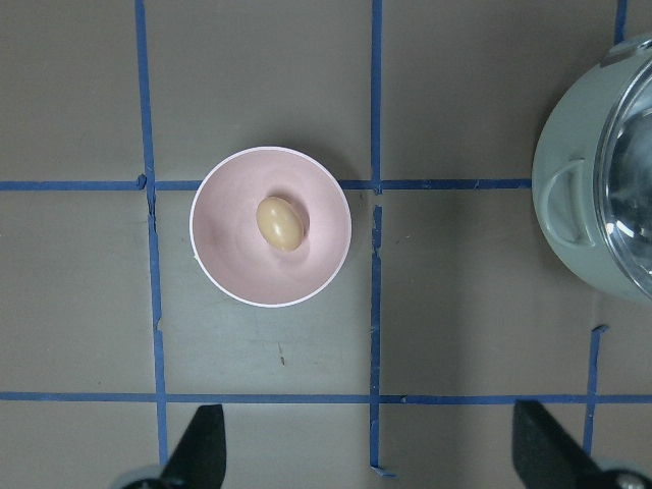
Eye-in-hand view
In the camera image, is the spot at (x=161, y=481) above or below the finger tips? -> In the camera image, the spot at (x=161, y=481) is below the finger tips.
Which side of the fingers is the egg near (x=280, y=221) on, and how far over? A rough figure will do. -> Maybe 6 cm to the left.
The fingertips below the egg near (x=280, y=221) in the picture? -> Yes.
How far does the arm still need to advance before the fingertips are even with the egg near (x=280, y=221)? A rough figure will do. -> About 31 cm along the axis.
